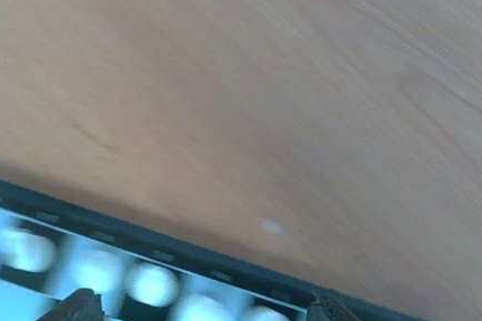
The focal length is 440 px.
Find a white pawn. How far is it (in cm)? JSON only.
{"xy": [27, 252], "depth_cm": 21.5}
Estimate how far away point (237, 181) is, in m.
0.258
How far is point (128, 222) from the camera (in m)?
0.245
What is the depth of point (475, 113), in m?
0.288
